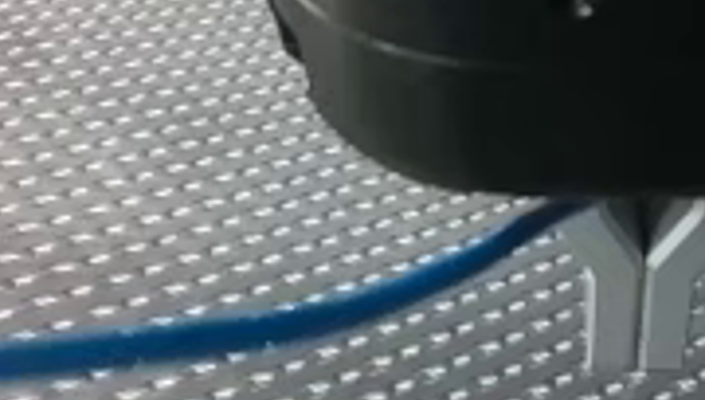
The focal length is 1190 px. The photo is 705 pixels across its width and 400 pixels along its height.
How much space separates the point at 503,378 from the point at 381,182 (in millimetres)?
132

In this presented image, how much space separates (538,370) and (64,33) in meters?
0.302

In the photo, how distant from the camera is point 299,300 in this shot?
1.524 ft

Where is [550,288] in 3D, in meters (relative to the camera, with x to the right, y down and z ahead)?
(0.082, 0.037, 0.494)

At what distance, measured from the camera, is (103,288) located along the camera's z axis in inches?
17.93

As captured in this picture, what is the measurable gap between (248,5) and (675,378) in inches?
13.06

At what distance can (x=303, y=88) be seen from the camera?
60.4 cm

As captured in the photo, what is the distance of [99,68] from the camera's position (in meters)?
0.590

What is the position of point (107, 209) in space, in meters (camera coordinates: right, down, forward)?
(-0.096, 0.005, 0.497)

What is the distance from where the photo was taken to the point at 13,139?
1.742 feet

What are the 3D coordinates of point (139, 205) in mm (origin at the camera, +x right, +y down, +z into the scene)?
(-85, 3, 503)

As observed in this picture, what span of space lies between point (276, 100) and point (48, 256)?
160 millimetres

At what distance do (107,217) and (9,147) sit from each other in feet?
0.198

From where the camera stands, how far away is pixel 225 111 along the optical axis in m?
0.575

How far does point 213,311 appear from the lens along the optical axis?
452 millimetres

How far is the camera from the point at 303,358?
0.436m

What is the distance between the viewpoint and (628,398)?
1.446 ft
